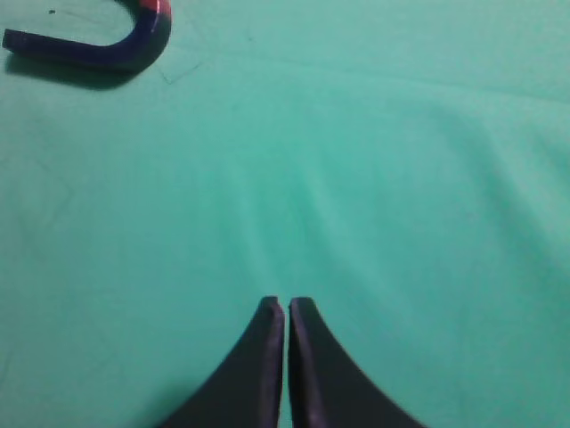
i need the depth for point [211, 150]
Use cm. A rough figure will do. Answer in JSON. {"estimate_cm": 28}
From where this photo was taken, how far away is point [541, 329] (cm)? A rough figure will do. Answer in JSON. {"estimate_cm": 26}
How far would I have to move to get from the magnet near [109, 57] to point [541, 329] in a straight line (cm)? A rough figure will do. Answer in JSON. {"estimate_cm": 30}
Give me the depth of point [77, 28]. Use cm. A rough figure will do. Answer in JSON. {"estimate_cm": 27}
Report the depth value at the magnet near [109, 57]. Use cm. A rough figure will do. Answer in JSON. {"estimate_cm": 26}
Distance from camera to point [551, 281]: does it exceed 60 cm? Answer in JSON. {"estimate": false}
